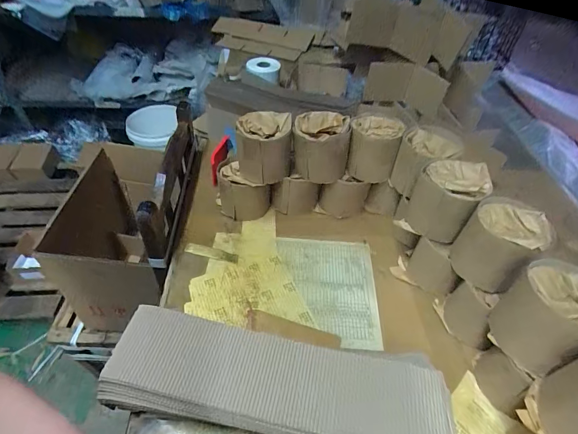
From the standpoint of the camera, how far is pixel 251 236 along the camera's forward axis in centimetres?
65.6

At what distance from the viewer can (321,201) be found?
67.3cm

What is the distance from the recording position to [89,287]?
700mm

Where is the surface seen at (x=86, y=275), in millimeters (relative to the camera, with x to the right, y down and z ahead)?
(-407, 117, 668)

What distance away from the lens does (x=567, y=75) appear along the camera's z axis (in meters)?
1.501

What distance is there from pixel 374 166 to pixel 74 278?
2.123 ft

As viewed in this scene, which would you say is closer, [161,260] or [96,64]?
[161,260]

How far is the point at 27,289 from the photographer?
1.357 meters

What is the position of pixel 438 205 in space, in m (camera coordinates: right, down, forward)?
(0.226, -0.018, 0.501)

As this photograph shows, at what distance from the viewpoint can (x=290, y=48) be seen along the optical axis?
120.7cm

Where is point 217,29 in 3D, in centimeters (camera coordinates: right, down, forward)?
(-27.8, -73.0, 129.3)

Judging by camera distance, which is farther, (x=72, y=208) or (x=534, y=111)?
(x=534, y=111)

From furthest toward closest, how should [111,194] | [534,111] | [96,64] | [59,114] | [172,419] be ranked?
[59,114], [96,64], [534,111], [111,194], [172,419]

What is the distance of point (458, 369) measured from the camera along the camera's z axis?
19.40 inches

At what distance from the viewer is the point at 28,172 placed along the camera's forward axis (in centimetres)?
180.7

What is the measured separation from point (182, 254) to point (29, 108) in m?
2.127

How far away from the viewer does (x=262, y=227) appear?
0.671m

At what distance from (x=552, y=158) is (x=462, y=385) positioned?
1.596 m

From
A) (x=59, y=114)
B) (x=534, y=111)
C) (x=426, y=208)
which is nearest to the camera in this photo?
(x=426, y=208)

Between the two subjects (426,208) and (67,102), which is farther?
(67,102)

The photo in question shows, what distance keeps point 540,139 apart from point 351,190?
1.427 m

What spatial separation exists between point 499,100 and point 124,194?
157.4 centimetres

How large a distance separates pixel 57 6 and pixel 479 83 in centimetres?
172.0
